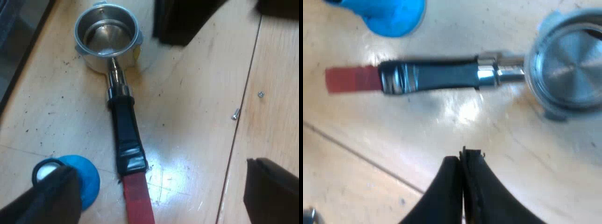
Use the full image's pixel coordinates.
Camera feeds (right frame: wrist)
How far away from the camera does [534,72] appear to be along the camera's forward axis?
0.17 m

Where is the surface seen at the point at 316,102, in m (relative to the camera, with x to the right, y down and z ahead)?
(-0.125, -0.013, 0.256)

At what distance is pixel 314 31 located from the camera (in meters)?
0.24

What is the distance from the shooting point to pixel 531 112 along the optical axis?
0.20 meters

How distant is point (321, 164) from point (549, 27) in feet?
0.75

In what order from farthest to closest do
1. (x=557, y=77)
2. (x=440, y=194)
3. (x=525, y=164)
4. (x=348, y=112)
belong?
(x=348, y=112)
(x=525, y=164)
(x=557, y=77)
(x=440, y=194)

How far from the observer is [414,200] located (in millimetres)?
245

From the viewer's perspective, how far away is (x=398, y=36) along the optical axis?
21.5 centimetres

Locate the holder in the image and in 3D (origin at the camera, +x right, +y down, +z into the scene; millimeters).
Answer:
[569,70], at (68, -28, 173)

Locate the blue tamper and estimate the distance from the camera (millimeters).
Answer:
(389,14), 195 millimeters

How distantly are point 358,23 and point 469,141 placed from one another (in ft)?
0.42

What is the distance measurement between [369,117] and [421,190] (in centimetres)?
7.6

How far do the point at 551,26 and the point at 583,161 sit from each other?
9.7cm

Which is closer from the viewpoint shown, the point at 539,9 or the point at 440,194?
the point at 440,194

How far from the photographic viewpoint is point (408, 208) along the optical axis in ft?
0.82

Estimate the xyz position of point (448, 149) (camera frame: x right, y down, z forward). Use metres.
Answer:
(-0.007, 0.026, 0.227)

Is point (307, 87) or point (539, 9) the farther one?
point (307, 87)

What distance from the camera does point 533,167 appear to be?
210mm

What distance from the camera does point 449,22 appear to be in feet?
0.68
